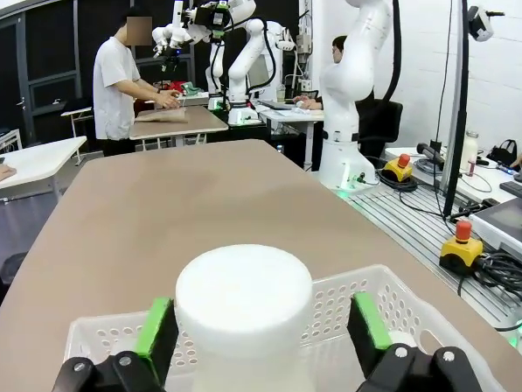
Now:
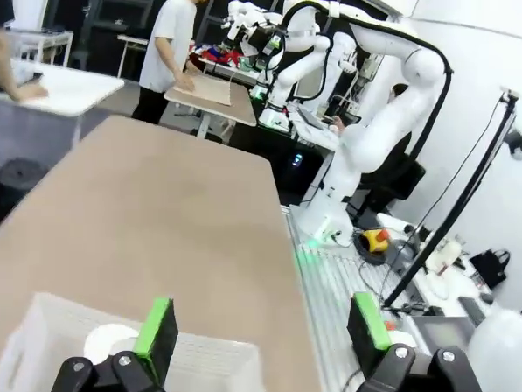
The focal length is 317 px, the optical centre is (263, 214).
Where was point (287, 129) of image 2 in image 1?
[259, 120]
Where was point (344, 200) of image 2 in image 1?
[353, 139]
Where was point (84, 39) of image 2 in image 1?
[31, 131]
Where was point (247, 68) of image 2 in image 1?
[194, 91]
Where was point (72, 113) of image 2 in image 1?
[46, 173]
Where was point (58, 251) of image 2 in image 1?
[82, 286]
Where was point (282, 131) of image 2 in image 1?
[255, 124]
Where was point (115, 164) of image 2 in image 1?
[112, 191]
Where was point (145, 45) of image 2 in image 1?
[90, 111]
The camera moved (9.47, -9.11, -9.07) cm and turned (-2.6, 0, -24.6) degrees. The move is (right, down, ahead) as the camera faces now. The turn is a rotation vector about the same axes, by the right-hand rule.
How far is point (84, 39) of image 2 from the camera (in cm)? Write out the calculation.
In image 1: (31, 131)
Lens distortion: too large to triangulate
Estimated depth ≈ 397.8 cm
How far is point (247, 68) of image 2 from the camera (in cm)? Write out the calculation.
In image 1: (194, 91)
Lens distortion: too large to triangulate
Estimated depth ≈ 391.4 cm
